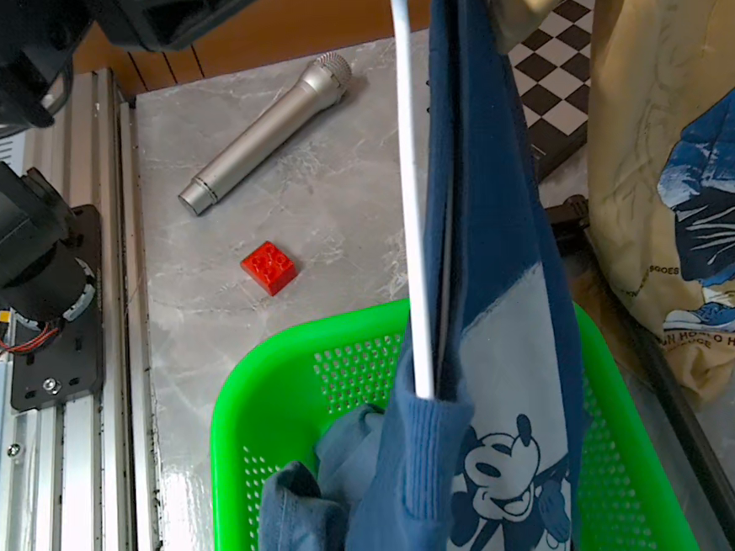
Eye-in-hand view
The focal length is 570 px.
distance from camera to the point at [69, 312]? Roughly 534 mm.
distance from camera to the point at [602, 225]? Roughly 353 mm.
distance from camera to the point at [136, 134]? Roughly 677 mm.
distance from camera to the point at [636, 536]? Roughly 329 mm.
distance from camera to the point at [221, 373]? Roughly 503 mm.
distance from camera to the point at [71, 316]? Roughly 535 mm.
